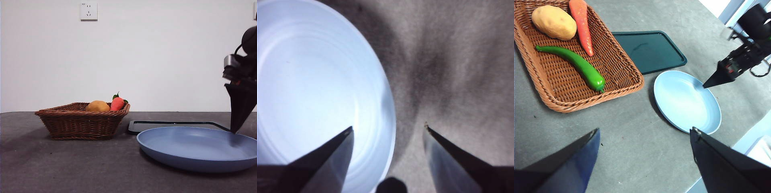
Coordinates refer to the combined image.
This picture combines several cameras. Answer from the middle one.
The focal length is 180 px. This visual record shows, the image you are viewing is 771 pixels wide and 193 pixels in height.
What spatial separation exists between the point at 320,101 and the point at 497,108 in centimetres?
15.4

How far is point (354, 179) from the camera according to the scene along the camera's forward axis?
0.560ft

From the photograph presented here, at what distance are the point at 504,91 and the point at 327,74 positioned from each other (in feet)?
0.480

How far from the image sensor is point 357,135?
0.563 ft

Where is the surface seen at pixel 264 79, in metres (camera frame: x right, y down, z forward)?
(-0.134, -0.017, 0.195)

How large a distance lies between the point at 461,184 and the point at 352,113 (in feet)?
0.374

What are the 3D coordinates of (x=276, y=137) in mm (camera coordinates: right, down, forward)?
(-127, 48, 206)

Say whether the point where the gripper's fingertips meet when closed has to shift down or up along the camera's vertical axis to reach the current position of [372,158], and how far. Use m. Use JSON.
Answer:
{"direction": "down", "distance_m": 0.026}

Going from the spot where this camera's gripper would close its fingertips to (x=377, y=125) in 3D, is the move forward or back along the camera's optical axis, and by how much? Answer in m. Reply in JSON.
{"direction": "forward", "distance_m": 0.037}

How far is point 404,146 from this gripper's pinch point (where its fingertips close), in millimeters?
43

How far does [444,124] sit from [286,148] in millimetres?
175

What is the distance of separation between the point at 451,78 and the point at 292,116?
0.539ft

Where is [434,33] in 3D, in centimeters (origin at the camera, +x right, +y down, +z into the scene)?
(3.5, -4.7, 13.7)

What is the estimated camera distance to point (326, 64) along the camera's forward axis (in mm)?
169

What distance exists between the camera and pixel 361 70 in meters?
0.156

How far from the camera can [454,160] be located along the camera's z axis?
0.085 m

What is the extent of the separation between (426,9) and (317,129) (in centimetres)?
15.0

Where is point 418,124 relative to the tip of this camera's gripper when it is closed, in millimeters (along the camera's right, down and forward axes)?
(24, -5, 30)

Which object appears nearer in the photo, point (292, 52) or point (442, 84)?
point (442, 84)

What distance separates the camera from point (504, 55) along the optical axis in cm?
12.5

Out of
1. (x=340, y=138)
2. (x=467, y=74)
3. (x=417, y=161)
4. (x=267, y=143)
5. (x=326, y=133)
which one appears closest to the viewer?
(x=340, y=138)

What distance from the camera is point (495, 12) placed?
0.122 meters

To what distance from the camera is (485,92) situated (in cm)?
13.3

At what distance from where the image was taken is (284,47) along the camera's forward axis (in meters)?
0.178

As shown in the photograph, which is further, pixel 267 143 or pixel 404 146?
pixel 267 143

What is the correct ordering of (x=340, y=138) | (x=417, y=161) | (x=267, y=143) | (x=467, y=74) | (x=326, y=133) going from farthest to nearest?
(x=267, y=143)
(x=326, y=133)
(x=417, y=161)
(x=467, y=74)
(x=340, y=138)

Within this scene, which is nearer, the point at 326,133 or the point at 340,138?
the point at 340,138
